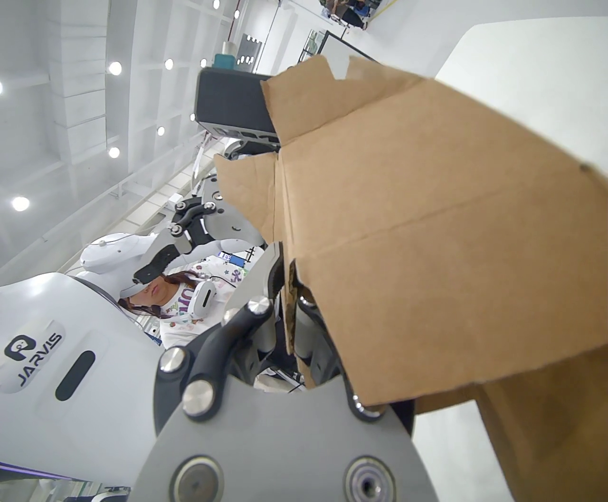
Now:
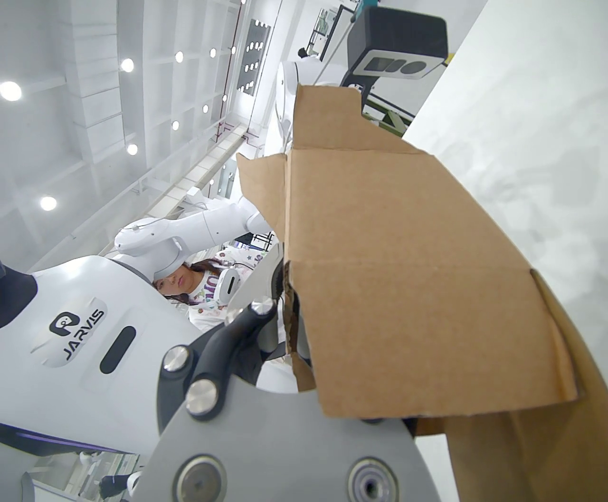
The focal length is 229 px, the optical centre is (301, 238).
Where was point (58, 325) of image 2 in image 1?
[13, 349]
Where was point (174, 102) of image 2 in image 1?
[160, 108]
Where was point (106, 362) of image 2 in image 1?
[62, 389]
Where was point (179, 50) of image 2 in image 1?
[169, 57]
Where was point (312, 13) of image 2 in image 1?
[303, 33]
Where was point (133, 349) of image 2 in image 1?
[91, 375]
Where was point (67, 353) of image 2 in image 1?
[22, 379]
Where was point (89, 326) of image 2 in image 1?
[45, 351]
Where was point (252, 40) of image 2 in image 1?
[243, 54]
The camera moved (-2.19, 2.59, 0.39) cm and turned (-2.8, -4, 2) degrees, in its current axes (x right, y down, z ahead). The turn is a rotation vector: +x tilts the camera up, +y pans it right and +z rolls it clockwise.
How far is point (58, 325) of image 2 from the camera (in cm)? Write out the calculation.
Same point in image 1: (13, 349)
Lens distortion: too large to triangulate
Depth by eye: about 27.7 cm
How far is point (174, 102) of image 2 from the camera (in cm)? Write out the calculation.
Same point in image 1: (160, 108)
Lens distortion: small
Corrected for the turn = (160, 108) rotated by (2.8, 4, -2) degrees = (173, 103)
Shift in x = 173 - 174 = -1 px, too small to triangulate
Depth by eye: about 500.5 cm
